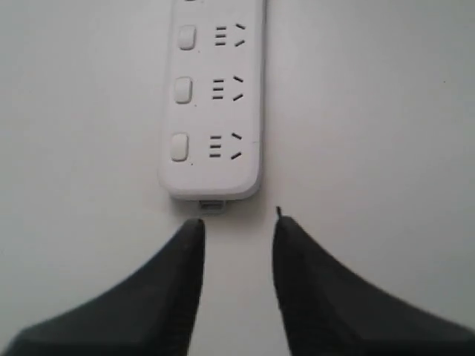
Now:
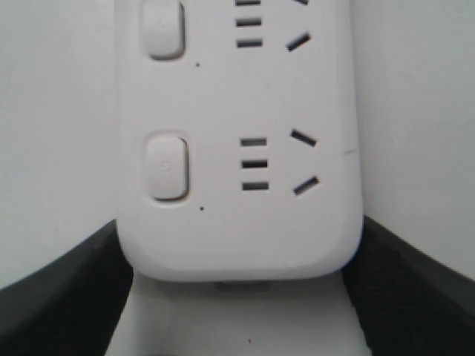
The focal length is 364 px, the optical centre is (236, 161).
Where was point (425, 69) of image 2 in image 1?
[303, 135]
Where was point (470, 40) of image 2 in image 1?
[326, 125]
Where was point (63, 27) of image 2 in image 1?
[144, 88]
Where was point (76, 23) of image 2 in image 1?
[150, 87]
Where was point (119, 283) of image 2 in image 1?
on the gripper
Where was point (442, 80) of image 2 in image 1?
[310, 141]
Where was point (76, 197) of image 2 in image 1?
[132, 166]
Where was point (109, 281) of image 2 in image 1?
on the gripper
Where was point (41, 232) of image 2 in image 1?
[112, 179]
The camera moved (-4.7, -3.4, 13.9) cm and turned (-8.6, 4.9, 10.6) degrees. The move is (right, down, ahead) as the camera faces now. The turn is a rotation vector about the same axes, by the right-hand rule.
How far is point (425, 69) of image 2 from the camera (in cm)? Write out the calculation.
Same point in image 1: (303, 135)
Lens distortion: small
Corrected for the turn = (303, 135) rotated by (8.6, -4.9, -10.6) degrees = (262, 71)
Parallax in x = 262 - 425 = -163 px
Pixels from centre = 262 - 236 = 26 px
Depth = (focal length × move right - pixels from centre × move ahead) / parallax = (364 × (-4.7) - 26 × 13.9) / (-163) = (-1710.8 - 361.4) / (-163) = -2072.2 / (-163) = 12.7 cm
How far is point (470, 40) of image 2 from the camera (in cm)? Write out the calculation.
Same point in image 1: (326, 125)
Lens distortion: small
Corrected for the turn = (326, 125) rotated by (8.6, -4.9, -10.6) degrees = (283, 56)
Parallax in x = 283 - 470 = -187 px
Pixels from centre = 283 - 236 = 47 px
Depth = (focal length × move right - pixels from centre × move ahead) / parallax = (364 × (-4.7) - 47 × 13.9) / (-187) = (-1710.8 - 653.3) / (-187) = -2364.1 / (-187) = 12.6 cm
